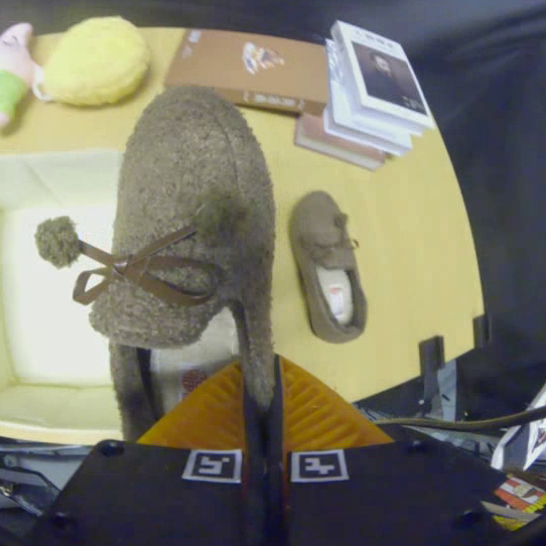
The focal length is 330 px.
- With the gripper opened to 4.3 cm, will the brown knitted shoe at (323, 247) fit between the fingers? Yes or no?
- No.
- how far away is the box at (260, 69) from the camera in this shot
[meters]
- Looks like 0.47 m.
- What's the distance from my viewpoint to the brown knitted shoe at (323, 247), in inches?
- 16 in from the camera.
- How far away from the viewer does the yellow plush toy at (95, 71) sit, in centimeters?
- It's 35 cm away.
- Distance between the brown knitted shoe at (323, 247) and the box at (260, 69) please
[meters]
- Roughly 0.34 m.
